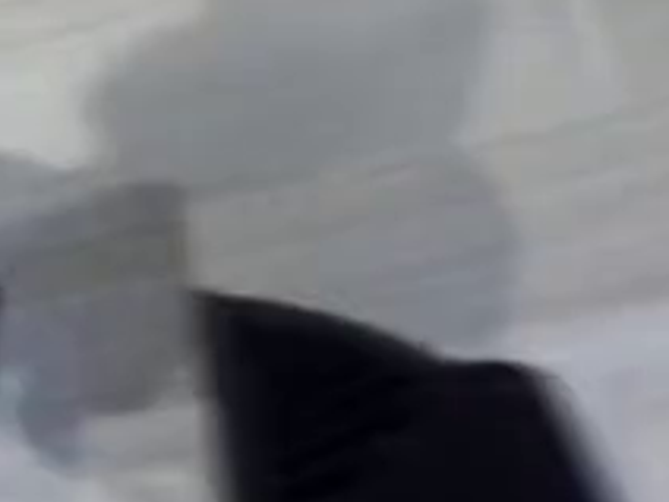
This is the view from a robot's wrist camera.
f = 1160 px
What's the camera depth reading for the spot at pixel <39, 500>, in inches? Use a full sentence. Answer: The spot at pixel <39, 500> appears at a camera distance of 11.1 inches.
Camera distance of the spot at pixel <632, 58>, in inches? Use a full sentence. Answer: The camera sees the spot at pixel <632, 58> at a depth of 10.9 inches.
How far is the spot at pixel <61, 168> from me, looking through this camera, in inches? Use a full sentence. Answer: Measured from the camera, the spot at pixel <61, 168> is 10.3 inches away.
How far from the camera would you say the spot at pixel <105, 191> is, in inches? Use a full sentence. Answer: From the viewpoint of this photo, the spot at pixel <105, 191> is 10.5 inches away.
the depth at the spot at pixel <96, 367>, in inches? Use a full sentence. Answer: In camera coordinates, the spot at pixel <96, 367> has a depth of 10.8 inches.
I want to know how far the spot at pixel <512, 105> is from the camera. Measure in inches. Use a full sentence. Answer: The camera sees the spot at pixel <512, 105> at a depth of 10.8 inches.
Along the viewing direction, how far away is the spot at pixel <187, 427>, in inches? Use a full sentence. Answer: The photo places the spot at pixel <187, 427> at a depth of 11.1 inches.
